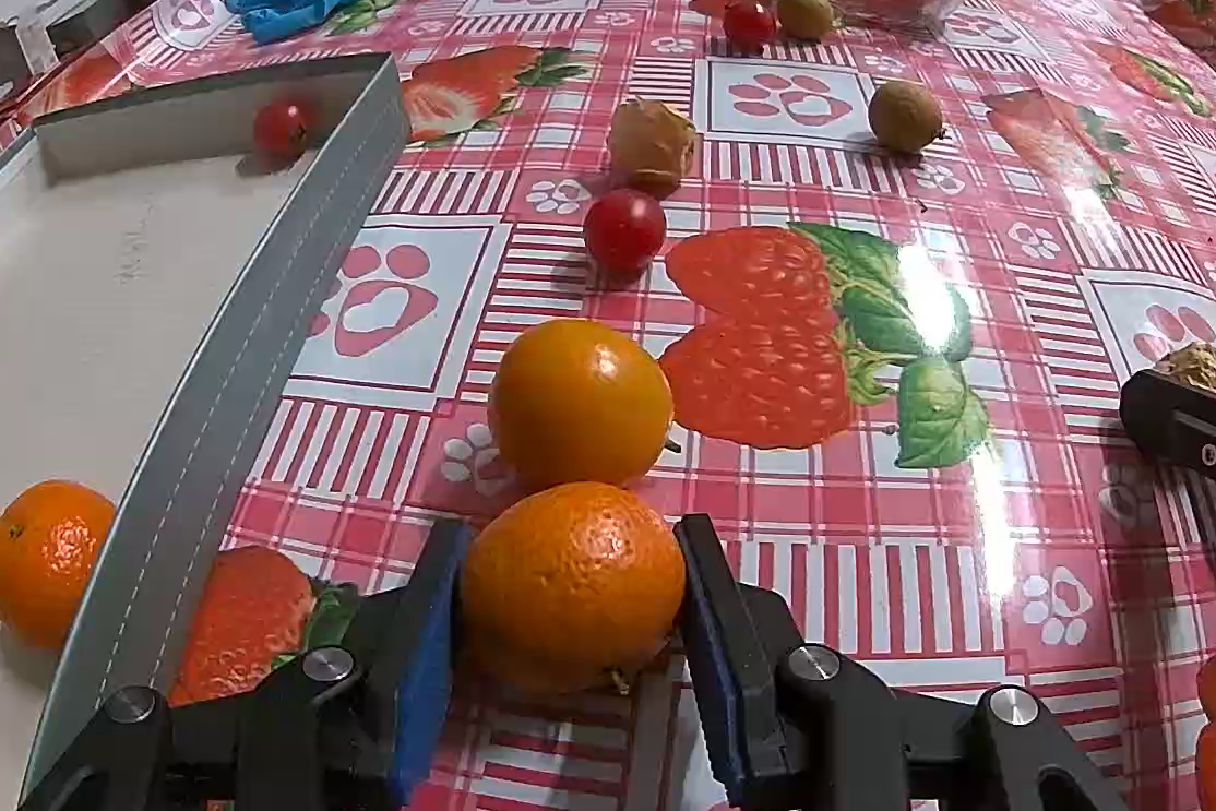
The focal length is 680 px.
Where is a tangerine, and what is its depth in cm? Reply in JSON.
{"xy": [570, 589], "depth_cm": 9.0}
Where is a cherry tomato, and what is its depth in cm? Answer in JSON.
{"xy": [624, 225], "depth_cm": 17.0}
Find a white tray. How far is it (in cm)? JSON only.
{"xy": [36, 348], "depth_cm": 17.9}
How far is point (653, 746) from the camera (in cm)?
10.4
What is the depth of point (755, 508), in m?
0.13
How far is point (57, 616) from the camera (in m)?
0.10
